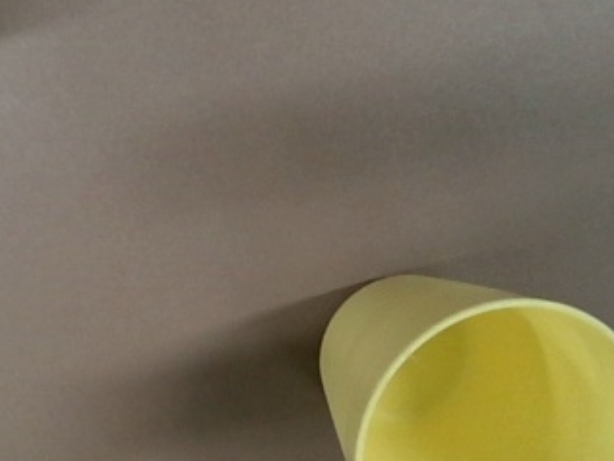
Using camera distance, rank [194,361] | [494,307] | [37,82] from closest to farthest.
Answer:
[494,307], [37,82], [194,361]

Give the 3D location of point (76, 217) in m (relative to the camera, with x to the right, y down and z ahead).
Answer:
(-0.074, -0.004, 0.234)

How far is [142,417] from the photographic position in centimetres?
24.7

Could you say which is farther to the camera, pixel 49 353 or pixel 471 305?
pixel 49 353

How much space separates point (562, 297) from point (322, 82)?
0.113 meters

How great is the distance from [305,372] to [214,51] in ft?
0.362

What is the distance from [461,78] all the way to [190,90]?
0.287ft

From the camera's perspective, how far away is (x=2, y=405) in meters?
0.237

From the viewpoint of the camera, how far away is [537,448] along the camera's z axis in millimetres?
221

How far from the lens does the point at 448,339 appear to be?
10.28 inches

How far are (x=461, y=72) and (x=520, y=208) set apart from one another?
0.163ft

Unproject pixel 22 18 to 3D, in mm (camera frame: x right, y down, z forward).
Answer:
(-86, -64, 224)

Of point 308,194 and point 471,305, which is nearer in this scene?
point 471,305

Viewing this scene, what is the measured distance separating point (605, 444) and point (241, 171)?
0.430 feet

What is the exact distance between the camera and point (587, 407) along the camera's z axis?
20.7cm

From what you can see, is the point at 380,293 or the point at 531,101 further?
the point at 531,101

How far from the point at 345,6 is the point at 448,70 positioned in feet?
0.128

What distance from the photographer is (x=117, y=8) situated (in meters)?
0.229

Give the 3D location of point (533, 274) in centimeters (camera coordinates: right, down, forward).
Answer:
(7.7, 1.6, 27.0)

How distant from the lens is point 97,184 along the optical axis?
235mm

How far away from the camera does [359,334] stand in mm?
218

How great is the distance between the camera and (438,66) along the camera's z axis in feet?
0.829

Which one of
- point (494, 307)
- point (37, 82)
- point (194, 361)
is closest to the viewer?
point (494, 307)
